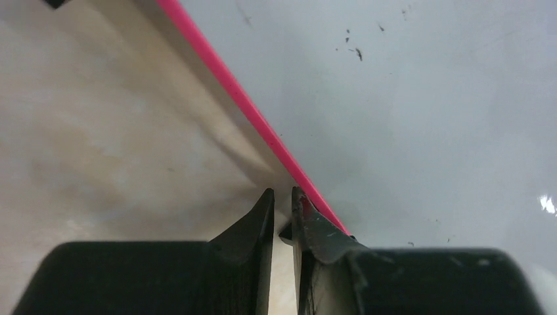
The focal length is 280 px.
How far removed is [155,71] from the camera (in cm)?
11.6

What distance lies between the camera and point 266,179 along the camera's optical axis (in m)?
0.150

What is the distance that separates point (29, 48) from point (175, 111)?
51 mm

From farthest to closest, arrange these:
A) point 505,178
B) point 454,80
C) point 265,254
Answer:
1. point 505,178
2. point 454,80
3. point 265,254

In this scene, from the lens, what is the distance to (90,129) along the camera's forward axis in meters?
0.110

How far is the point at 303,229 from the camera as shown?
9.0 centimetres

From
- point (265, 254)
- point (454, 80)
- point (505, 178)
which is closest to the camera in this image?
point (265, 254)

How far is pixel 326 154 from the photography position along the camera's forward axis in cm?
15.8

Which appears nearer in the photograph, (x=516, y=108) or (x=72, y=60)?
(x=72, y=60)

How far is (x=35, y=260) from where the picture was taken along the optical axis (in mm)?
110

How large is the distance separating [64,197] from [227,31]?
96mm

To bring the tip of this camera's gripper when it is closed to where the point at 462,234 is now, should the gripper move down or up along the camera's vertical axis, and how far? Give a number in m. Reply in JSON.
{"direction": "down", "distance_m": 0.035}

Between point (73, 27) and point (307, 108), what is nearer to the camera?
point (73, 27)

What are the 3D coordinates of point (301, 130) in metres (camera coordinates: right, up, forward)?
(0.010, 0.014, 0.150)

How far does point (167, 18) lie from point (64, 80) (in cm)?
4.6

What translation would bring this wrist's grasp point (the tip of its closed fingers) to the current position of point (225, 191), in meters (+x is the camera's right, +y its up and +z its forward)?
(-0.028, 0.002, -0.009)

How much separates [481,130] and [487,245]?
8.5cm

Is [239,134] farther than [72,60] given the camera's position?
Yes

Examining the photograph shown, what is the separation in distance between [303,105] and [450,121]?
0.101m

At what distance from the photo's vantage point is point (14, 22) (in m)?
0.095

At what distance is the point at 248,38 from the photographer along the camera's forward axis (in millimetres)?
131

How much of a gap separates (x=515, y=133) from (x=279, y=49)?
0.179 metres

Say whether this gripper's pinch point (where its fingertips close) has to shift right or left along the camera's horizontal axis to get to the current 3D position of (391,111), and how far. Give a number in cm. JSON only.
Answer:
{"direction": "right", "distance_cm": 6.3}

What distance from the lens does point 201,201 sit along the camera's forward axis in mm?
136

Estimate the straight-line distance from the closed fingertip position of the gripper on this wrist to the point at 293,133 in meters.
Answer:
0.032

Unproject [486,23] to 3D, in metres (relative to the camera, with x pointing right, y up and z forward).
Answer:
(0.127, 0.084, 0.176)

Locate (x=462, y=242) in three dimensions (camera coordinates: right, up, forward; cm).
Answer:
(12.7, -6.0, 19.9)
